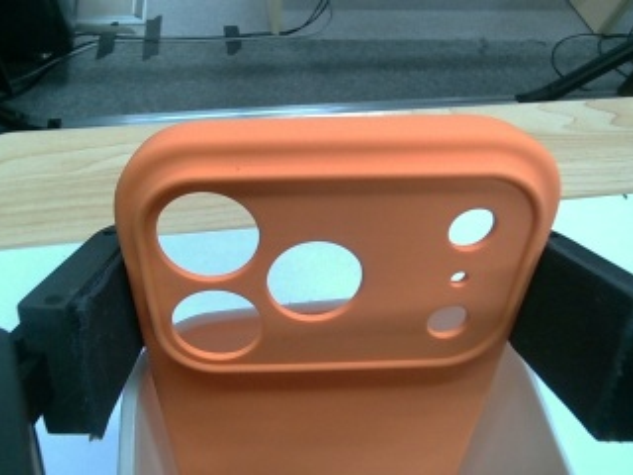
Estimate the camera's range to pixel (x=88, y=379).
About 6.1 cm.

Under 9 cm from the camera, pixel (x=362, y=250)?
Yep.

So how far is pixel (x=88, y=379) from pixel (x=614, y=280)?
About 7.9 cm, straight-line.

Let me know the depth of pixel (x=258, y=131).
Pixel (x=258, y=131) sits about 5.9 cm away.

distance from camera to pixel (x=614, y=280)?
Somewhere near 6.6 cm.

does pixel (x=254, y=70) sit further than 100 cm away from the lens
Yep.

